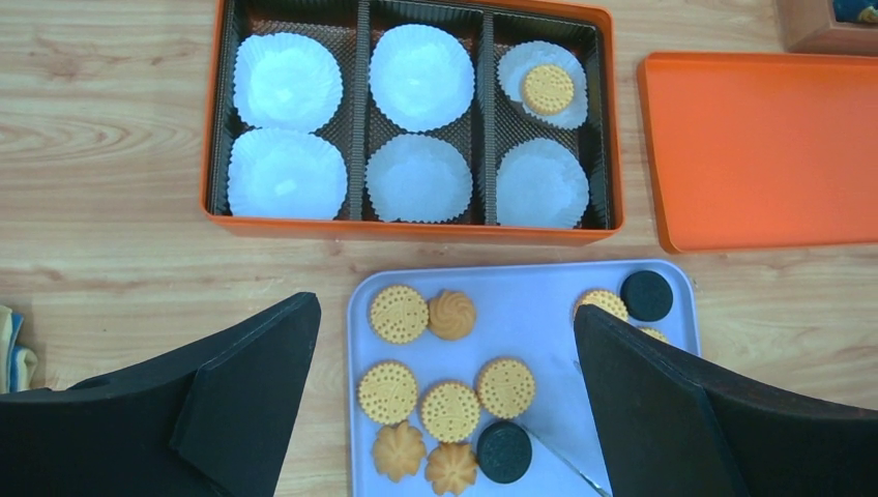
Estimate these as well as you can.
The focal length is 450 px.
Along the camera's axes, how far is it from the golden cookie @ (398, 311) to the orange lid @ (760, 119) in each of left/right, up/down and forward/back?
0.365 metres right, then 0.185 metres up, then 0.098 metres forward.
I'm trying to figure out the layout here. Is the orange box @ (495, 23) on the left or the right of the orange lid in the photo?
Left.
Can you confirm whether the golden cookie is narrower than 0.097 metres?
Yes.
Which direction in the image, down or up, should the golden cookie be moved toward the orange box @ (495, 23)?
Up.
